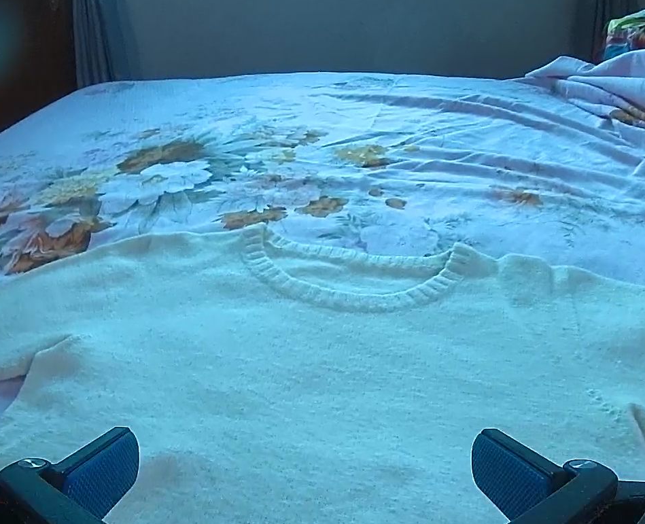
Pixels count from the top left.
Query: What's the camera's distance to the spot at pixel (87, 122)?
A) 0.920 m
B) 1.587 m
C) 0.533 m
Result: A
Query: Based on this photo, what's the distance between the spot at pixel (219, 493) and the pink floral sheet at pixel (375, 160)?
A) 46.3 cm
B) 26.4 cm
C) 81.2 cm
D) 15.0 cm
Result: A
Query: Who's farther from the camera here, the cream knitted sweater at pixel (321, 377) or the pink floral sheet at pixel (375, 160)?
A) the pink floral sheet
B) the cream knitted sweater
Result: A
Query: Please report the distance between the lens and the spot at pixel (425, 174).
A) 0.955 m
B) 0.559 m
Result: B
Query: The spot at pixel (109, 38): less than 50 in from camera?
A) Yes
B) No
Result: B
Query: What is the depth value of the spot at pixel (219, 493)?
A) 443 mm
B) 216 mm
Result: B
